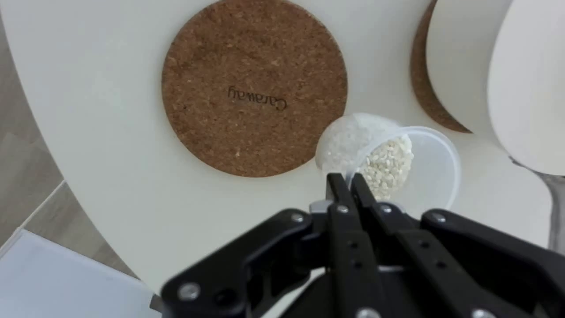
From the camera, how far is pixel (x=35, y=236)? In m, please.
1.228 m
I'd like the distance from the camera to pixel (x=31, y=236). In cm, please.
122.0 cm
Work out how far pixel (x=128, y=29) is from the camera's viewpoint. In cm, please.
29.4 cm
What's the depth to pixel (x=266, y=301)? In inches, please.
4.2 in
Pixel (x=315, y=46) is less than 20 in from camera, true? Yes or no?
Yes
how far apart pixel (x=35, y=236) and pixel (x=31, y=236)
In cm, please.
1.2 cm
